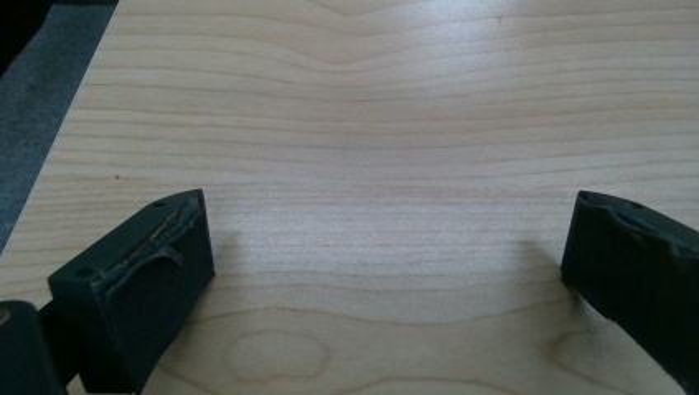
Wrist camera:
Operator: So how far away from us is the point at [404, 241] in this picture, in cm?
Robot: 10.2
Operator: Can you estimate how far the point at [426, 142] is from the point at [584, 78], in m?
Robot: 0.063
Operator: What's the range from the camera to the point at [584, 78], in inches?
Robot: 4.9
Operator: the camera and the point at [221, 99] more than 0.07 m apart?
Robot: Yes.
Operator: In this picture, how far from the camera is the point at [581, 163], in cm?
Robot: 11.0
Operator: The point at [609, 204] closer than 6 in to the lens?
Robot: Yes.
